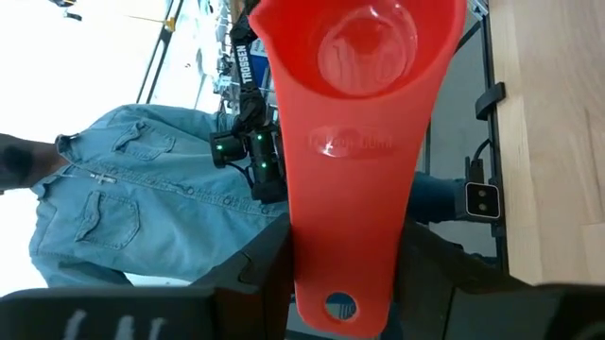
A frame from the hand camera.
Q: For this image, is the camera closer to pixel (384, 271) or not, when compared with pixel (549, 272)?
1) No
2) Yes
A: 2) Yes
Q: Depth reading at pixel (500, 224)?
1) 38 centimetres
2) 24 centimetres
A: 1) 38 centimetres
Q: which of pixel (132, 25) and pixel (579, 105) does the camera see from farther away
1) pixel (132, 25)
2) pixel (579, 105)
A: 1) pixel (132, 25)
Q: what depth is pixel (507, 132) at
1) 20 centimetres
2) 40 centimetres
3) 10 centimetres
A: 2) 40 centimetres
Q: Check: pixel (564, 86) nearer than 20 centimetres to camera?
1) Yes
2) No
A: 2) No
